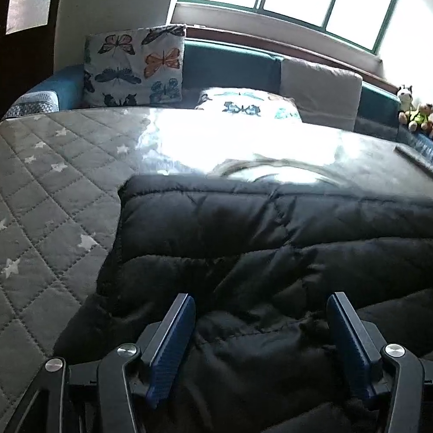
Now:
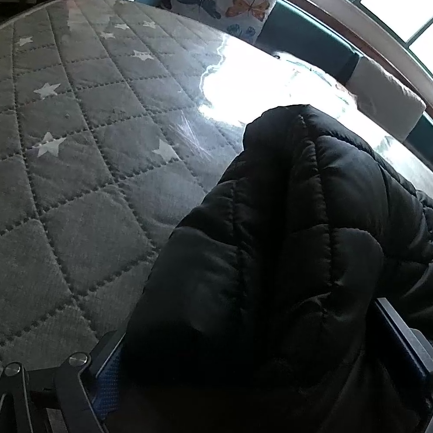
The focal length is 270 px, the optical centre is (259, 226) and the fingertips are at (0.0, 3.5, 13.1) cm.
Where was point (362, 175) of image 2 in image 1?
[149, 217]
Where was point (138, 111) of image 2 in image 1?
[63, 218]
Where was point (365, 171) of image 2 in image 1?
[154, 211]
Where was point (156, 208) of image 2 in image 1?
[86, 287]
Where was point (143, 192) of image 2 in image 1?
[76, 279]
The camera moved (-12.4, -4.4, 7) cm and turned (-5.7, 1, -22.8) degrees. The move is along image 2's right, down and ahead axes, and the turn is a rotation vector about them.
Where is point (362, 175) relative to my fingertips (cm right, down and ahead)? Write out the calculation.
In image 1: (149, 217)
Lens distortion: too large to triangulate
Estimated depth ≈ 11.3 cm
Right of the camera ≈ 4.6 cm
Down from the camera ≈ -2.3 cm
From the fingertips = (right, down, depth) − fingertips = (4.6, -2.3, 11.3) − (0.0, 3.5, 13.1) = (4.6, -5.8, -1.8) cm
Would closing now pinch that exact spot? no
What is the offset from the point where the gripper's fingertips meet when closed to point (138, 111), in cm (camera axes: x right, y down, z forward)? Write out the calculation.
In image 1: (63, 218)
Lens distortion: too large to triangulate
Estimated depth ≈ 18.3 cm
Right of the camera ≈ -9.5 cm
Down from the camera ≈ -9.0 cm
From the fingertips = (right, down, depth) − fingertips = (-9.5, -9.0, 18.3) − (0.0, 3.5, 13.1) = (-9.5, -12.5, 5.2) cm
Would closing now pinch that exact spot? no
